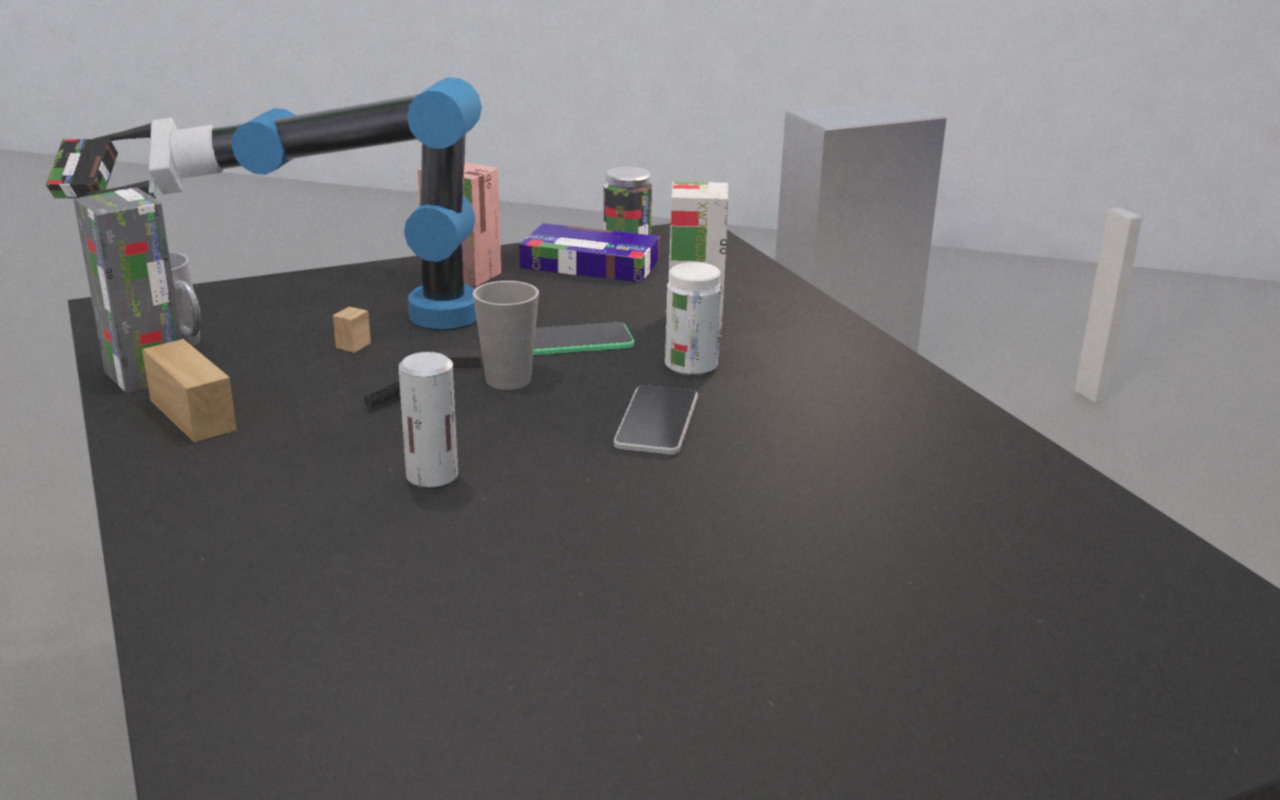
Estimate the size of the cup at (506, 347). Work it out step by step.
Real size ≈ 13.1 cm
Opposite edges: (506, 281), (506, 389)
Size in the image = 389 − 281 = 108 px
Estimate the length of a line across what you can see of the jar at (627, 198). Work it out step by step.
Real size ≈ 9.6 cm
Opposite edges: (626, 231), (629, 167)
Size in the image = √((629 − 626)² + (231 − 167)²) = 64 px
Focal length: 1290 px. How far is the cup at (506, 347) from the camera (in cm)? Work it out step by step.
Depth = focal length × real size / size in the image = 1290 × 13.1 / 108 = 156.5 cm
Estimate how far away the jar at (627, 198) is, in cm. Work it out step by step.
Depth = focal length × real size / size in the image = 1290 × 9.6 / 64 = 193.5 cm
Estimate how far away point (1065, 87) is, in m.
4.198
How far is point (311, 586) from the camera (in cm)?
116.7
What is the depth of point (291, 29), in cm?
483.2
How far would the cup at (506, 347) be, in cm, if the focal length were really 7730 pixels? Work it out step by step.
Depth = focal length × real size / size in the image = 7730 × 13.1 / 108 = 937.6 cm
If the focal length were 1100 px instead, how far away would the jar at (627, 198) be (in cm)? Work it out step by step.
Depth = focal length × real size / size in the image = 1100 × 9.6 / 64 = 165.0 cm
